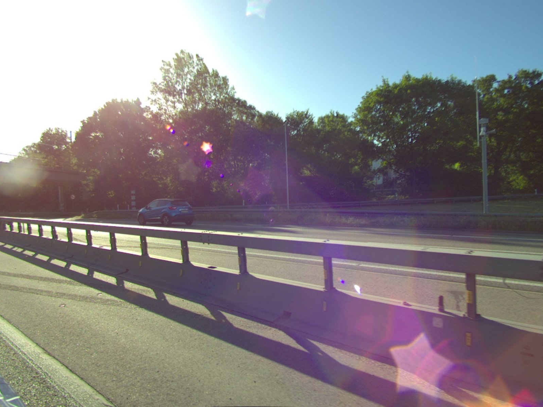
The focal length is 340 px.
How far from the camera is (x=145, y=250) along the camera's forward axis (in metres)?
9.10

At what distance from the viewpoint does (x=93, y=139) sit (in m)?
47.8

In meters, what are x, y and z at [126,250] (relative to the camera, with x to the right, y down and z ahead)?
(-4.04, 1.28, 9.22)

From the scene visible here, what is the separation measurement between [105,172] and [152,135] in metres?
8.21

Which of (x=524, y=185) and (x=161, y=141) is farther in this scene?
(x=524, y=185)

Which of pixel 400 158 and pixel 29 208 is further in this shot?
pixel 29 208

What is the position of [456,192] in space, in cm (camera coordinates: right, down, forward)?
(2627, -158, 4967)

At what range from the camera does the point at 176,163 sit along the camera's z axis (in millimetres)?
44980

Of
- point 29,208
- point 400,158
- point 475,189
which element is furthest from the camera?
point 29,208

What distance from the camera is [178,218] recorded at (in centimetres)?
1798

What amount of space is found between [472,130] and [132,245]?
42388mm

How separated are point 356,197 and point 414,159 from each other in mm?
8574

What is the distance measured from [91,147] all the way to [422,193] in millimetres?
48863

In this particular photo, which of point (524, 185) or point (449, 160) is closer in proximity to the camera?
point (449, 160)

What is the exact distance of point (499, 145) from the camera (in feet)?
160

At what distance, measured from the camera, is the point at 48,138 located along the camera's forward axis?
239 ft

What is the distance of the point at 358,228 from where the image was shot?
16511mm

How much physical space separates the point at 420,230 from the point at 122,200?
144ft

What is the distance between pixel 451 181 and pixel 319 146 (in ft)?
69.2

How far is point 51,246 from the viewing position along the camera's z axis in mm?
9478

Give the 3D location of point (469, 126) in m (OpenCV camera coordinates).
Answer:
(22.99, -8.76, 40.73)

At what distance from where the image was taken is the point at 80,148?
46958 millimetres

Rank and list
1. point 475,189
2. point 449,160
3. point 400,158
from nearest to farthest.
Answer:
point 400,158 → point 449,160 → point 475,189
